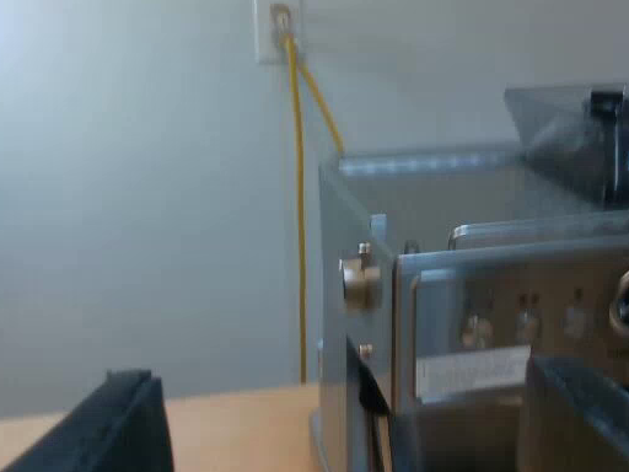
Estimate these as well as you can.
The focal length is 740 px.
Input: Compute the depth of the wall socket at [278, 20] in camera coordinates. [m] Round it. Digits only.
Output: 1.26
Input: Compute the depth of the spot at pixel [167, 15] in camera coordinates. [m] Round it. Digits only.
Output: 1.22
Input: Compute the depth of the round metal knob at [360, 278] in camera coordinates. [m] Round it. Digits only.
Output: 0.48
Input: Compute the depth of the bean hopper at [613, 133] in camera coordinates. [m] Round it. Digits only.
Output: 0.46
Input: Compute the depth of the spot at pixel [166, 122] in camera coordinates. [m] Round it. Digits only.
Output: 1.26
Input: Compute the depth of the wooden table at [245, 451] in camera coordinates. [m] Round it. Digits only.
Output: 0.76
